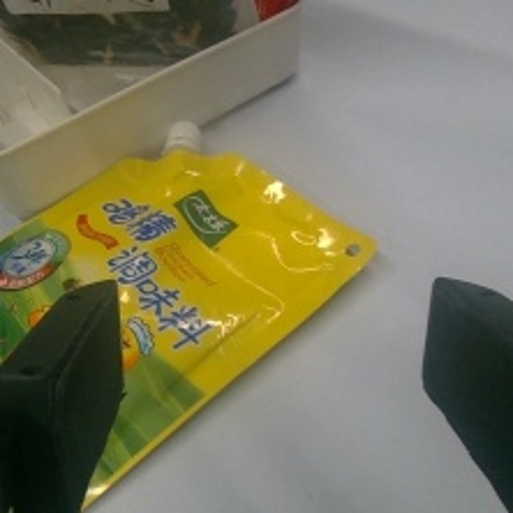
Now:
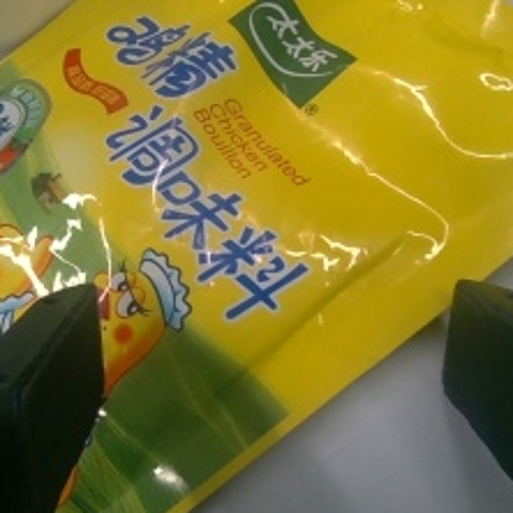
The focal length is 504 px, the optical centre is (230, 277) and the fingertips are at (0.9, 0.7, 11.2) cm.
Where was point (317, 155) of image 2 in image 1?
[219, 271]
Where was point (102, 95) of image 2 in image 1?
[102, 239]
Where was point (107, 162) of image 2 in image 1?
[108, 273]
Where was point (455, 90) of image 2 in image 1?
[286, 240]
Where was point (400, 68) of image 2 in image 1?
[262, 229]
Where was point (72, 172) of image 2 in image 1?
[87, 278]
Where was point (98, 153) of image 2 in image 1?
[102, 269]
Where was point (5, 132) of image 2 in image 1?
[44, 257]
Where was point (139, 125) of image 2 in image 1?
[125, 255]
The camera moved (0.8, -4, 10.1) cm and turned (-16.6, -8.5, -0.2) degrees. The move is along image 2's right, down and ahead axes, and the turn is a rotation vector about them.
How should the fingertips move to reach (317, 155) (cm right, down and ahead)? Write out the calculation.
Same point in image 1: (219, 271)
Lens distortion: small
Corrected for the turn = (219, 271) rotated by (16.6, 8.5, 0.2) degrees = (296, 119)
Disparity in y = 119 - 155 = -36 px
Pixels from centre = 119 - 277 = -158 px
Depth = (focal length * move down - pixels from centre * move ahead) / disparity = (504 * (-4) - (-158) * 10.1) / (-36) = (-2016 - (-1595.8)) / (-36) = -420.2 / (-36) = 11.7 cm
Right of the camera = (x - centre x) * depth / focal length = (317 - 230) * 11.7 / 504 = 2.0 cm
Down from the camera = (y - centre y) * depth / focal length = (155 - 277) * 11.7 / 504 = -2.8 cm
Offset = (right, down, depth) - fingertips = (2.0, -2.8, 11.7) - (0.9, 0.7, 11.2) = (1.1, -3.5, 0.5) cm
If I closed now, would that point be between the fingertips? no
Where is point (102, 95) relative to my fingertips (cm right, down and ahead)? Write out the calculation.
Same point in image 1: (102, 239)
Lens distortion: small
Corrected for the turn = (102, 239) rotated by (16.6, 8.5, 0.2) degrees = (174, 87)
Disparity in x = 174 - 102 = 72 px
Pixels from centre = 174 - 230 = -56 px
Depth = (focal length * move right - pixels from centre * move ahead) / disparity = (504 * 0.8 - (-56) * 10.1) / 72 = (403.2 - (-565.6)) / 72 = 968.8 / 72 = 13.5 cm
Right of the camera = (x - centre x) * depth / focal length = (102 - 230) * 13.5 / 504 = -3.4 cm
Down from the camera = (y - centre y) * depth / focal length = (95 - 277) * 13.5 / 504 = -4.9 cm
Offset = (right, down, depth) - fingertips = (-3.4, -4.9, 13.5) - (0.9, 0.7, 11.2) = (-4.3, -5.6, 2.3) cm
If I closed now, would that point be between the fingertips? no
